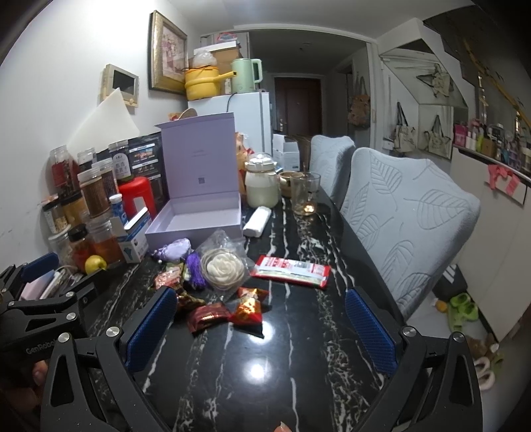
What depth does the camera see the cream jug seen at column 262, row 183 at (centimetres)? 56.3 centimetres
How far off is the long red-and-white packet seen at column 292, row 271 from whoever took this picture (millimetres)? 356 millimetres
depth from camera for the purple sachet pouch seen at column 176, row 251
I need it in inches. 14.8 inches
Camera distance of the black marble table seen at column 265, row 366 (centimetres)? 21.1 centimetres
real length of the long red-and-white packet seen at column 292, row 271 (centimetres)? 13.7 centimetres
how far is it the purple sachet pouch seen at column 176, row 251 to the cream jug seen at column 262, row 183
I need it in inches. 12.0 inches
